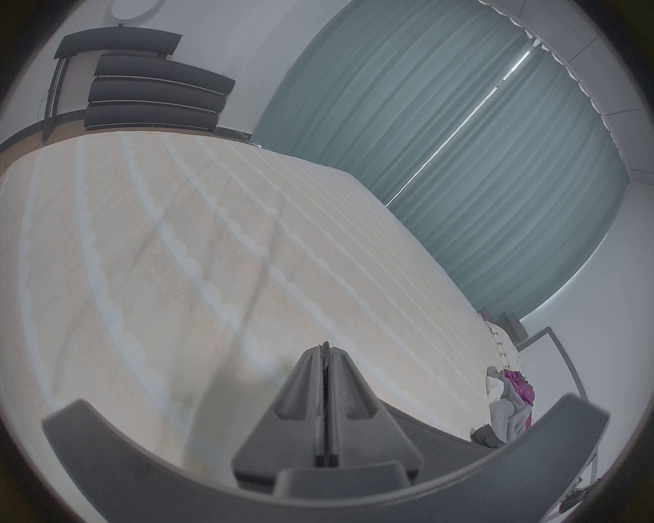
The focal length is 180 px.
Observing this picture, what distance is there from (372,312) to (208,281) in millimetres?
216

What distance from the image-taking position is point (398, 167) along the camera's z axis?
1.215 m

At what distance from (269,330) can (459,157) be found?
1.567 m

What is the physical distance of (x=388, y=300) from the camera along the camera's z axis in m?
0.309

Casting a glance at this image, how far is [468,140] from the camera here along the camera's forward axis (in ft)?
2.967

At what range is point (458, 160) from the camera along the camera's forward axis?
99.9 centimetres

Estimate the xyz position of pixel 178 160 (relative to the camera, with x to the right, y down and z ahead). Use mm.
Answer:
(-235, -161, 204)

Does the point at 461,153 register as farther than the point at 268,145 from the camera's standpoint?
No

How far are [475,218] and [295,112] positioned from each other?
6.114 ft

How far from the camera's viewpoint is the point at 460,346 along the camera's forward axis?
1.317ft

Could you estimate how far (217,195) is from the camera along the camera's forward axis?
0.215 meters

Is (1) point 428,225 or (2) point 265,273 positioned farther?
(1) point 428,225

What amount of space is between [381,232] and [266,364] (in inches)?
21.01

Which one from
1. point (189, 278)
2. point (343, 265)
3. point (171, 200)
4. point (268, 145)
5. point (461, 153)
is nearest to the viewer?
point (189, 278)

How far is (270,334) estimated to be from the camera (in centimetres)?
14.5

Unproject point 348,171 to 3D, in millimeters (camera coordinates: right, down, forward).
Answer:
(183, -765, 1390)

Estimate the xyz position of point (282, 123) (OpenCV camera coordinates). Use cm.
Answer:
(-45.6, -141.9, 150.2)

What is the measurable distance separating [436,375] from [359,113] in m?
1.703

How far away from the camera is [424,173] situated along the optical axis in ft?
3.765

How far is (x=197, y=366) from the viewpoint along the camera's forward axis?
3.69 inches

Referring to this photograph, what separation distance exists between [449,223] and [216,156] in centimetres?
147.8

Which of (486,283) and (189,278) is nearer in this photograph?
(189,278)

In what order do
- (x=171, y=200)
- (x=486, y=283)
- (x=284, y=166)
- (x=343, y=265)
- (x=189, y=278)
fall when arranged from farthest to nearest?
1. (x=486, y=283)
2. (x=284, y=166)
3. (x=343, y=265)
4. (x=171, y=200)
5. (x=189, y=278)
